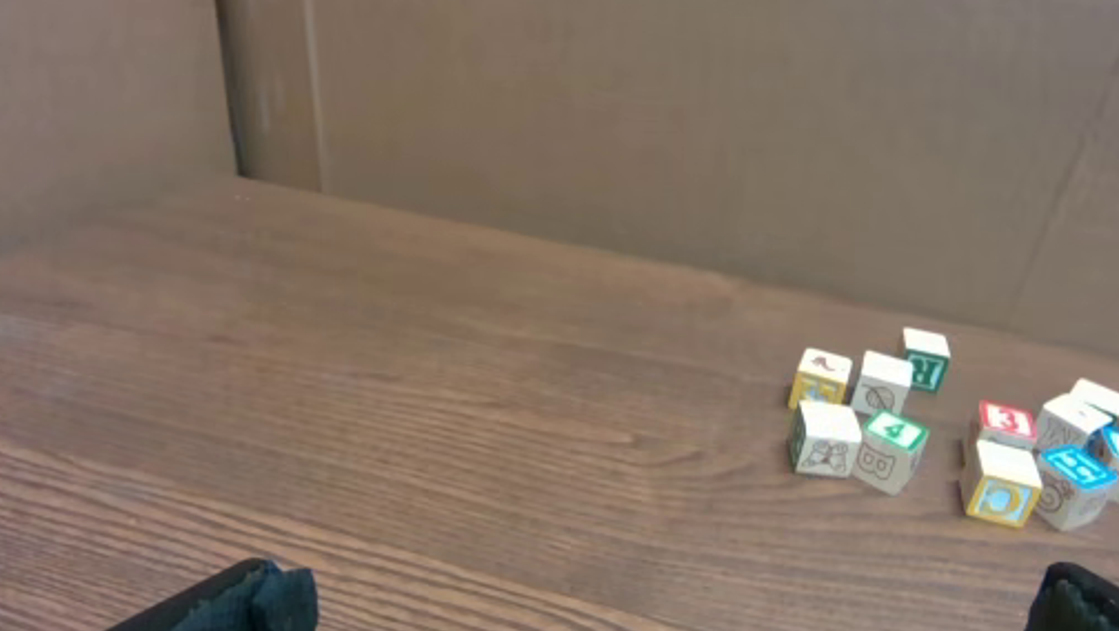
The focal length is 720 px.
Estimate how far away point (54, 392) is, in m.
0.384
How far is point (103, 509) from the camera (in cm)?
31.7
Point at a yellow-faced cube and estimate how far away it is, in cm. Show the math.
Pixel: (1000, 483)
Edge pixels: (992, 520), (1010, 446)
Span in pixels = √((1010 - 992)² + (520 - 446)²) = 76 px
Actual span ≈ 4.0 cm
Depth = focal length × actual span / span in pixels = 720 × 4.0 / 76 = 37.9 cm
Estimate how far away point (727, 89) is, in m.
0.581
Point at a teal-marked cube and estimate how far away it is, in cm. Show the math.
Pixel: (924, 345)
Edge pixels: (925, 332), (925, 389)
Span in pixels = 389 - 332 = 57 px
Actual span ≈ 3.9 cm
Depth = focal length × actual span / span in pixels = 720 × 3.9 / 57 = 49.3 cm
